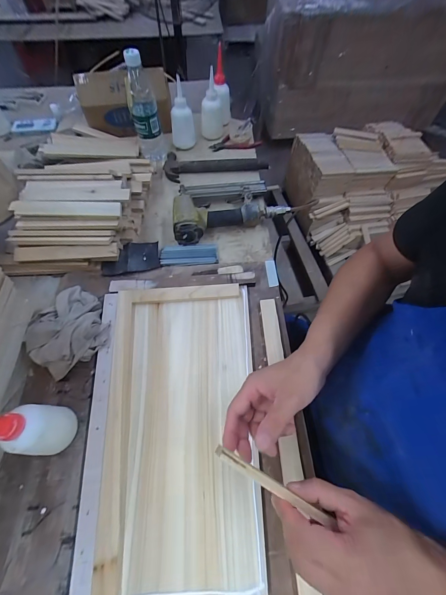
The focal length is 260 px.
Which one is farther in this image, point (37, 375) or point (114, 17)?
point (114, 17)

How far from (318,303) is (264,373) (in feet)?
3.130

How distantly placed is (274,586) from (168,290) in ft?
1.440

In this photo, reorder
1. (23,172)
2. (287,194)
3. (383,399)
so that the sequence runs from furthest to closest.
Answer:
(287,194)
(23,172)
(383,399)

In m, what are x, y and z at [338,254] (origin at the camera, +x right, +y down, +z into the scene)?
(0.567, -0.213, 1.285)

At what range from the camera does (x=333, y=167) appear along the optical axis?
1209 mm

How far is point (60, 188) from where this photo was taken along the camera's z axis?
539 mm

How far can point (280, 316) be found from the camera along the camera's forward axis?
49.8 cm

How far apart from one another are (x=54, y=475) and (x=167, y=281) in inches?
13.66

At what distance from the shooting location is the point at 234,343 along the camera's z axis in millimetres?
462

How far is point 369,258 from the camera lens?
0.407m

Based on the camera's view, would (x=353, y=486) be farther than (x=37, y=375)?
No

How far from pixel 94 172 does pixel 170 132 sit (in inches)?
13.75

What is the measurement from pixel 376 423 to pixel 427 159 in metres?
1.429

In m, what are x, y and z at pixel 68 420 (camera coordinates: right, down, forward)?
(-0.225, 0.178, 0.382)

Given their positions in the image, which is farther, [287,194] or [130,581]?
[287,194]

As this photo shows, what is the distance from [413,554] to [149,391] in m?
0.351

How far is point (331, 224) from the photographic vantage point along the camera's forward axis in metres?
1.284

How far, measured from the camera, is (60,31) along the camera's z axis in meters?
1.111

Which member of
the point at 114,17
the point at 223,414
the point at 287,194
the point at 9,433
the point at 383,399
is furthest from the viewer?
the point at 287,194

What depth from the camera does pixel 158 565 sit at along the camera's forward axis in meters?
0.323

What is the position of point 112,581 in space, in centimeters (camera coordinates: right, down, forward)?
(-13.0, 33.5, 31.0)

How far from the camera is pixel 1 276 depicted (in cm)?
40.7
